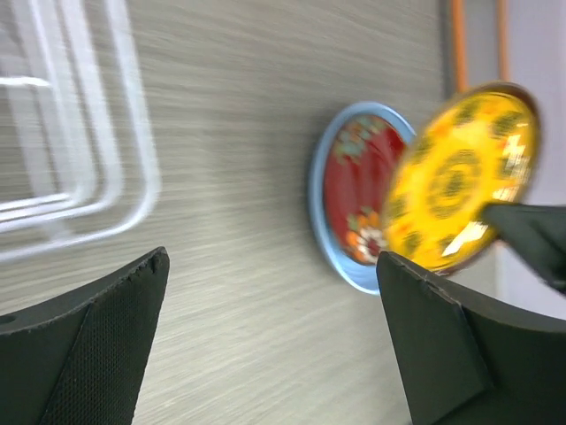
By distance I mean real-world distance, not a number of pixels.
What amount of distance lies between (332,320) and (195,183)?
20.3 cm

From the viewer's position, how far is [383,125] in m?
0.372

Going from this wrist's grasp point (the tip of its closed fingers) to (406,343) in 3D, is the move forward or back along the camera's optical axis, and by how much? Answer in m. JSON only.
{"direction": "back", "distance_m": 0.033}

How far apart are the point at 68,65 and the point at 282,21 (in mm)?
186

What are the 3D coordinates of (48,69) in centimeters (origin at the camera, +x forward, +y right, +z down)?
(20.2, -13.9, -8.5)

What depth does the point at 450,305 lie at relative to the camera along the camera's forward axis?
0.287ft

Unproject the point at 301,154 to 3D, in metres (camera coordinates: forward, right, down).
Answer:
(0.329, 0.016, -0.057)

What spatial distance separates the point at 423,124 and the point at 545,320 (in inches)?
17.35

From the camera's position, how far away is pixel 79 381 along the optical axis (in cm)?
8.0

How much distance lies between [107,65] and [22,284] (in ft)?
0.469

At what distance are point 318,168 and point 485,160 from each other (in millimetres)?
132

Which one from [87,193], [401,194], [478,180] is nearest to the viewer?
[87,193]

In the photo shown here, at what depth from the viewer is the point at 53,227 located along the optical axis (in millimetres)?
205

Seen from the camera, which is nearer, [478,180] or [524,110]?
[524,110]

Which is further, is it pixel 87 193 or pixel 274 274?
pixel 274 274

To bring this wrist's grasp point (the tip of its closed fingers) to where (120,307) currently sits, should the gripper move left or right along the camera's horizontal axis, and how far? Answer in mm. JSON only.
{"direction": "left", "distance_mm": 45}

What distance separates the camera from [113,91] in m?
0.225

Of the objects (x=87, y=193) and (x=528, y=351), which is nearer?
(x=528, y=351)

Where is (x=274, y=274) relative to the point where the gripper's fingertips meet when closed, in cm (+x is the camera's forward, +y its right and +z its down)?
(16.1, -0.5, 3.6)

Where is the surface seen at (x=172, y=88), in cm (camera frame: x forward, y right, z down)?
(24.9, -8.1, -9.0)

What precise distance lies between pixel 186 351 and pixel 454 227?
0.755 feet

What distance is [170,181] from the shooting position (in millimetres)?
250

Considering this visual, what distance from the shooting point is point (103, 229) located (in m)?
0.222

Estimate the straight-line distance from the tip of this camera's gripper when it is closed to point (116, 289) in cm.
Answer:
6.7

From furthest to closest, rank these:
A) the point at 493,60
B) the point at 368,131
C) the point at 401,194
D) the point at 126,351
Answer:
the point at 493,60 > the point at 368,131 > the point at 401,194 > the point at 126,351

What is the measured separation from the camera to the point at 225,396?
0.281 metres

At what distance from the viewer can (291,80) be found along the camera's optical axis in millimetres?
320
